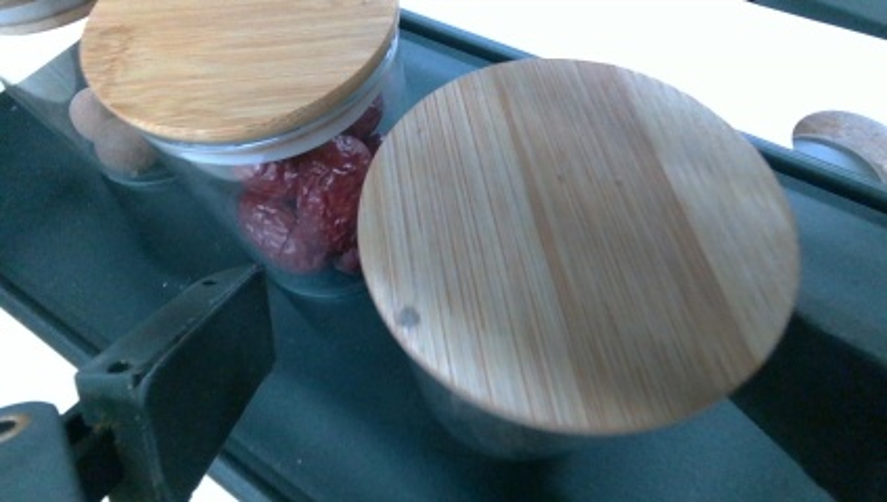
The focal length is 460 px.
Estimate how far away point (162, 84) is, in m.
0.087
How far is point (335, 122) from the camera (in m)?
0.092
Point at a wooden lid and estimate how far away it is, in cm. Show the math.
Location: (578, 224)
Opposite edges: (360, 246), (795, 246)
Apparent size = 795 - 360 = 435 px
Real size ~ 6.6 cm
Distance = focal length * real size / apparent size = 460 * 6.6 / 435 = 7.0 cm
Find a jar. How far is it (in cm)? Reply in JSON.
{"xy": [254, 84], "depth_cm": 8.6}
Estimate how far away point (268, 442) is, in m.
0.138
